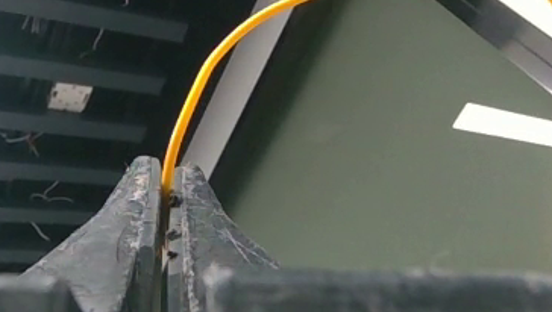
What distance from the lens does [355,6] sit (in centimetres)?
134.0

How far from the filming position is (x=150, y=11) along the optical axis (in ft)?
5.00

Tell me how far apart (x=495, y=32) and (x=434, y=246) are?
37.6 cm

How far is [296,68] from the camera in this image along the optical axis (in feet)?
4.92

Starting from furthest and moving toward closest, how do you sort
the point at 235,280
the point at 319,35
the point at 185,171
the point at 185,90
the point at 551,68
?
the point at 185,90
the point at 319,35
the point at 551,68
the point at 185,171
the point at 235,280

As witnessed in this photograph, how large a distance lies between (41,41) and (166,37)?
0.981 ft

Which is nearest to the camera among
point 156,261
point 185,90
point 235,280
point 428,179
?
point 235,280

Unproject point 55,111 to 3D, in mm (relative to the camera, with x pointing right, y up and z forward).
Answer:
(-561, 112, 1606)

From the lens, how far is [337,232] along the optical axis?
1.40m

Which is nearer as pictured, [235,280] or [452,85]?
[235,280]

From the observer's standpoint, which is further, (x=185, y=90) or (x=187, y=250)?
(x=185, y=90)

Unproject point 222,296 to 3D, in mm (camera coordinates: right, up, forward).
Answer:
(-3, -7, 35)

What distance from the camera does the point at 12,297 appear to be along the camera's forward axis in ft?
0.11

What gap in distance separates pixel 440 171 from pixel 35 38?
92.9cm

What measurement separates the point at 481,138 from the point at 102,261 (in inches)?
42.83

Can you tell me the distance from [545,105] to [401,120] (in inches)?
11.20

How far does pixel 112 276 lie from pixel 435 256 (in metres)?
1.16

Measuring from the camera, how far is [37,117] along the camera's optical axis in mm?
1570

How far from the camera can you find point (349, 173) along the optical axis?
1.37m

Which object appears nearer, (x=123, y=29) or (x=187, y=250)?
(x=187, y=250)

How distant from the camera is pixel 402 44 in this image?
1.25m

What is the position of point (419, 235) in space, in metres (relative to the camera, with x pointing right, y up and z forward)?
(0.245, -0.136, 1.222)

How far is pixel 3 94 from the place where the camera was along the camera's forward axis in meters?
1.51
